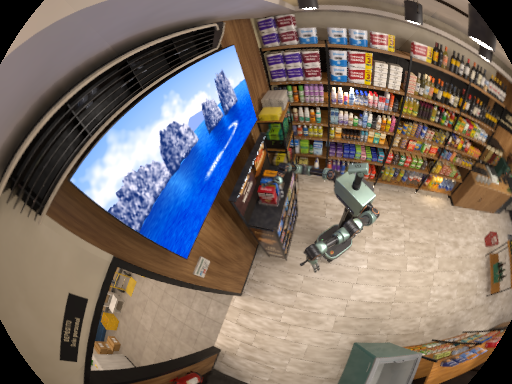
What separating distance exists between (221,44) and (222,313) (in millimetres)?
3247

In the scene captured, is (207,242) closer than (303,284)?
Yes

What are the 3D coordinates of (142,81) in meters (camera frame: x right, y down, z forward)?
(-0.497, -0.484, 0.528)

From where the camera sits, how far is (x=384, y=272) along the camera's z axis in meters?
1.893

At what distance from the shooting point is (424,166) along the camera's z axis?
1.896 m

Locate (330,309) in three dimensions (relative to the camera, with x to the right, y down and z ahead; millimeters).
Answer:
(1041, 1641, 1859)

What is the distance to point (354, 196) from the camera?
112.4 cm

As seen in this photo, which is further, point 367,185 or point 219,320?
point 219,320

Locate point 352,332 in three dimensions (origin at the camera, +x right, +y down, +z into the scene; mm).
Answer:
(1336, 1944, 1550)

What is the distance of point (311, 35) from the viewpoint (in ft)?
4.048

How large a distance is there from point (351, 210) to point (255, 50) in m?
1.900

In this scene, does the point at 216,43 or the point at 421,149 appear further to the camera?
the point at 421,149

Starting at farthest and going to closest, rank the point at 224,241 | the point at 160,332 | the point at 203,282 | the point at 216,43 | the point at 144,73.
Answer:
1. the point at 160,332
2. the point at 224,241
3. the point at 203,282
4. the point at 216,43
5. the point at 144,73

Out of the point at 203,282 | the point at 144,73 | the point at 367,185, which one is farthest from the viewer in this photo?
the point at 203,282

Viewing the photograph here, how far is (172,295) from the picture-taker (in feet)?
8.091

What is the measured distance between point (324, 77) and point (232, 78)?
1.388 meters

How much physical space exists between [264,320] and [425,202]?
11.823 feet

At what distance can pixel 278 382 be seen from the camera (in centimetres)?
132.7

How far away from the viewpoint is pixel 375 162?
7.628ft

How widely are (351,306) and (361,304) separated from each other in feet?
0.514

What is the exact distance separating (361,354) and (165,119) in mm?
2744

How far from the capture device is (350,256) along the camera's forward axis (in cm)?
221.9

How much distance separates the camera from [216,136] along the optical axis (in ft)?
3.343
